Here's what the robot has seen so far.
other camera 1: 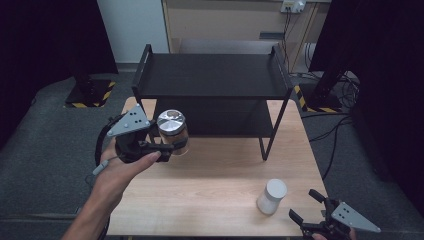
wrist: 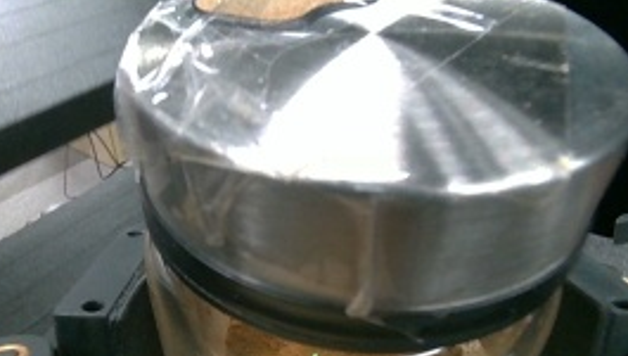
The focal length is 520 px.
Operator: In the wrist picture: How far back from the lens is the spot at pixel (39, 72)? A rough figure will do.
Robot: Looks like 185 mm.
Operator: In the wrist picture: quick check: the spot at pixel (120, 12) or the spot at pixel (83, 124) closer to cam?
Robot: I'd say the spot at pixel (83, 124).
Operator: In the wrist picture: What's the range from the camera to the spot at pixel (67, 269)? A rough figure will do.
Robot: Its depth is about 328 mm.
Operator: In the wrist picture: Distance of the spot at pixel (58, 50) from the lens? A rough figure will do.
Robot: That's 204 mm.
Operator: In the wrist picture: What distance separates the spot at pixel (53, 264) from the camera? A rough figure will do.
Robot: That's 332 mm.
